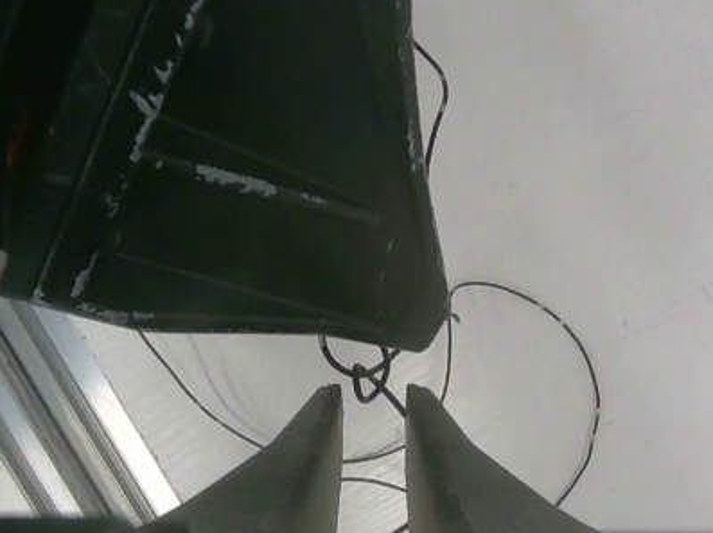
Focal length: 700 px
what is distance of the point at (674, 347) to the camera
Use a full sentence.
The camera is separated from the point at (674, 347) by 33.9 centimetres.
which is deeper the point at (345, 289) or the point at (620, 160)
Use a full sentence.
Looking at the point at (345, 289) and the point at (620, 160), the one further back is the point at (620, 160).
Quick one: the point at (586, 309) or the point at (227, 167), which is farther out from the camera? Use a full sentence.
Of the point at (227, 167) and the point at (586, 309), the more remote from the camera is the point at (586, 309).
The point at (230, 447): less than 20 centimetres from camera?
No.
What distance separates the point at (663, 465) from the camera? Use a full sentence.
The distance from the camera to the point at (663, 465) comes out to 33.2 centimetres.
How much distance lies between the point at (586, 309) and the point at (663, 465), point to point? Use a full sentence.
The vector from the point at (586, 309) to the point at (663, 465) has a length of 8.6 centimetres.
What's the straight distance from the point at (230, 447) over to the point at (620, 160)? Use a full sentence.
The Euclidean distance from the point at (230, 447) to the point at (620, 160) measures 23.4 centimetres.
